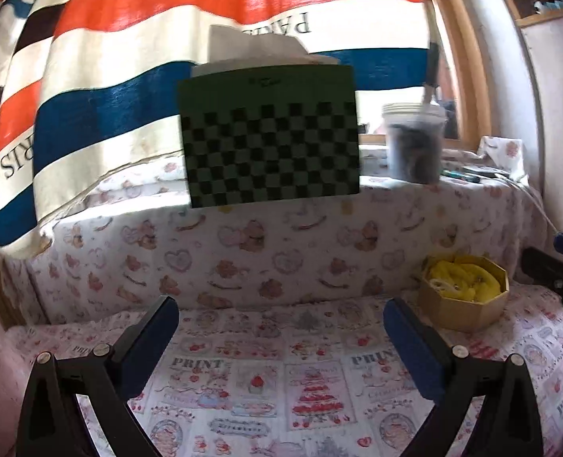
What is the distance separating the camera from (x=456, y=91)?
0.365m

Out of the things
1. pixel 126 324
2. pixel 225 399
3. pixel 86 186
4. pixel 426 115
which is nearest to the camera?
pixel 225 399

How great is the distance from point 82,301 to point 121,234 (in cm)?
16.4

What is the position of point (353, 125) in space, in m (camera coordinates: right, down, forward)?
(0.069, -0.098, 0.210)

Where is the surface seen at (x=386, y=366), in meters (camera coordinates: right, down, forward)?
(0.097, 0.127, 0.183)

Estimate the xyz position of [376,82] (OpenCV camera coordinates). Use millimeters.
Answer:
(133, -202, 275)

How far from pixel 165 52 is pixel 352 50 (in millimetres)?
236

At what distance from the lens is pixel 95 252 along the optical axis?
264mm

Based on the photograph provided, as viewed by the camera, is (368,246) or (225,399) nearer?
(225,399)

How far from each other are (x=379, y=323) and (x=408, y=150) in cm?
21.3

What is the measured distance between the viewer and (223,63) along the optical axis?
0.198 m

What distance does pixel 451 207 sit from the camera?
0.258m

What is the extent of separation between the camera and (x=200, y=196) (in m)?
0.229

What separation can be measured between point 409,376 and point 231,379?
15.8cm

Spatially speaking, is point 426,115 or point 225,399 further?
point 426,115

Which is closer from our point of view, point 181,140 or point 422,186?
point 181,140

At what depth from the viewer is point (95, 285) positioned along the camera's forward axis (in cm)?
27.6

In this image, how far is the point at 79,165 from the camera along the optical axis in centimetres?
17.0

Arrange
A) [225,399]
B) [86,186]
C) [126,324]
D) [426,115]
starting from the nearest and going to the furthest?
1. [225,399]
2. [86,186]
3. [426,115]
4. [126,324]

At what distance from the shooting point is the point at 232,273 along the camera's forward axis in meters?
0.280

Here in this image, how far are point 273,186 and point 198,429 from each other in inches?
8.84

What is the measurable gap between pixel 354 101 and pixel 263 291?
0.773 feet

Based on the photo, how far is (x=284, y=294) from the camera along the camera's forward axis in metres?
0.295
